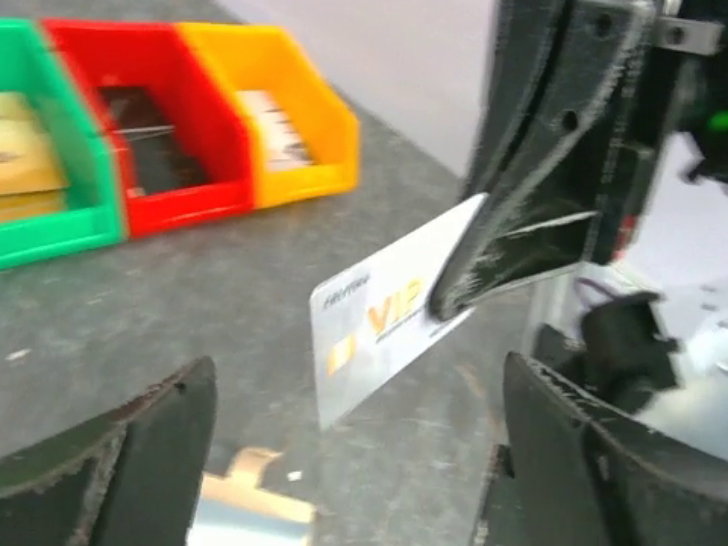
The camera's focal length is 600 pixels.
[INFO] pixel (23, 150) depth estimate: 455 mm
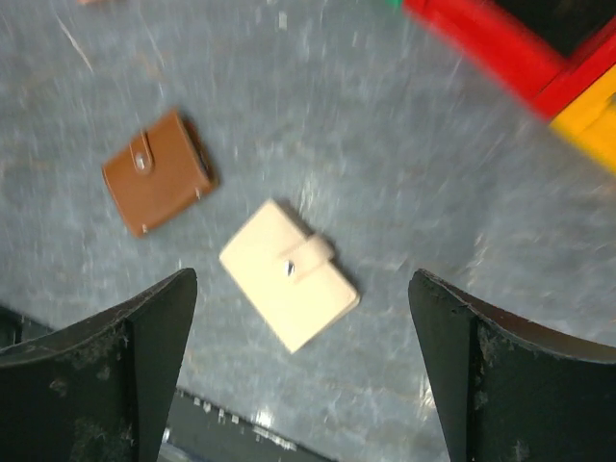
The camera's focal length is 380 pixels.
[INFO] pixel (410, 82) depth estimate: 276 mm
